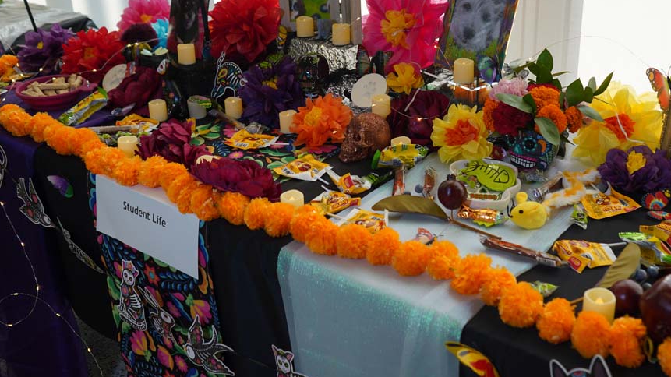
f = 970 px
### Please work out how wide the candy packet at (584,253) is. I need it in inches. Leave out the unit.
1.8

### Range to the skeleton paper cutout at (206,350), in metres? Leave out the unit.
1.626

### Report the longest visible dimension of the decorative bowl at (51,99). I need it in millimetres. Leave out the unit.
159

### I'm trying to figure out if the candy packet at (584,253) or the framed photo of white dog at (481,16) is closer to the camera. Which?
candy packet

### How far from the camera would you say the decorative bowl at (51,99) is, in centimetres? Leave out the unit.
191.7

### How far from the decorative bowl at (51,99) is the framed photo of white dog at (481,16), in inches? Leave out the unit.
33.8

